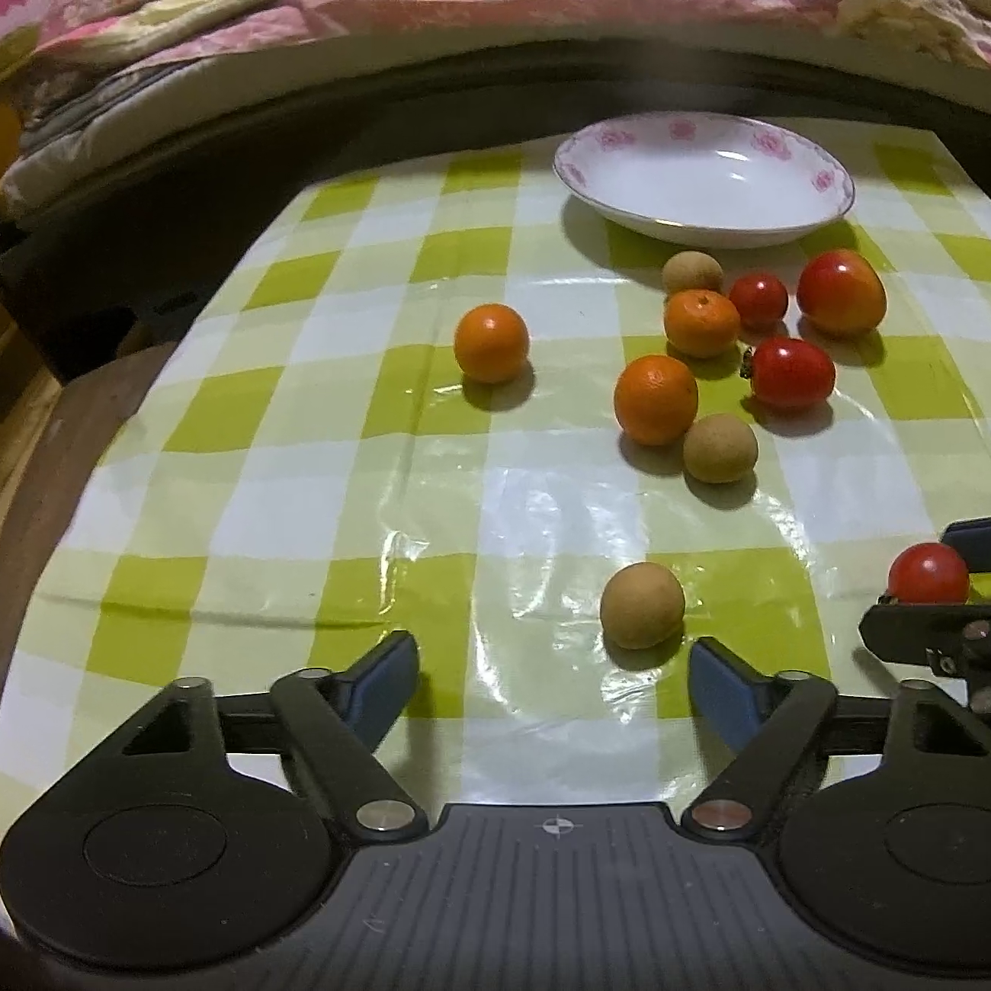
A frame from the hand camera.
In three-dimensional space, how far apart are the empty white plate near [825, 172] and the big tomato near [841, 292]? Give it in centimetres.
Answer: 14.4 centimetres
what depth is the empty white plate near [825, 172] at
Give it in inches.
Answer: 11.2 inches
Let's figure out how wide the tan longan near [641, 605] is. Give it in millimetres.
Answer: 25 millimetres
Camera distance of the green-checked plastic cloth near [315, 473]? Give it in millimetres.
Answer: 217 millimetres
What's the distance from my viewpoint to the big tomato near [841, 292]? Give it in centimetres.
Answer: 21.6 centimetres
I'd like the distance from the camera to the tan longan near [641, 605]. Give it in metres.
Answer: 0.158 metres
